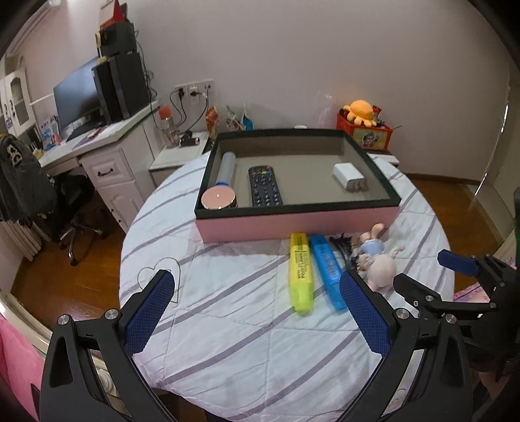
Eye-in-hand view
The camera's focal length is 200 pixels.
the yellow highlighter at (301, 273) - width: 2.8 cm
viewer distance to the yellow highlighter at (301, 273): 21.3 cm
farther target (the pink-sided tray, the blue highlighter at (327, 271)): the pink-sided tray
